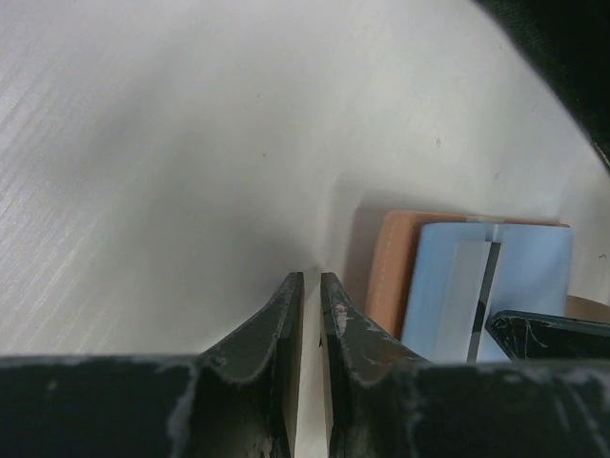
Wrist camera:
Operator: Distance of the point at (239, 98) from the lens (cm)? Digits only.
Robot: 13.2
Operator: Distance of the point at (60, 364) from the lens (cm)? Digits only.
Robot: 3.4
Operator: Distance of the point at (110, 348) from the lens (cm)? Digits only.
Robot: 12.4
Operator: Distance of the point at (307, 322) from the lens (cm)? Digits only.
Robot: 15.7
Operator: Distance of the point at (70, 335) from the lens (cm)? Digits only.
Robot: 11.8
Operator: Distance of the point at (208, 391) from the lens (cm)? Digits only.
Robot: 3.3
